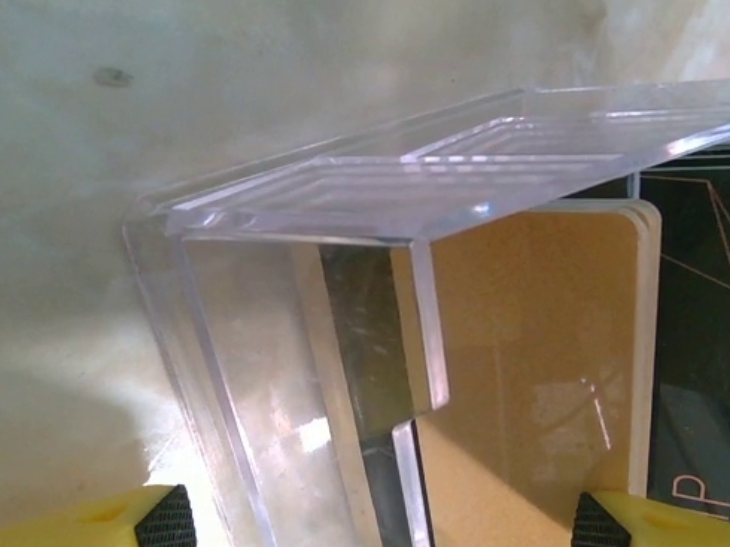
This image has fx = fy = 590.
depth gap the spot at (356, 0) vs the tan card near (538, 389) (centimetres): 2
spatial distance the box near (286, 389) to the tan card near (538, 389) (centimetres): 5
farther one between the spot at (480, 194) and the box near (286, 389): box near (286, 389)
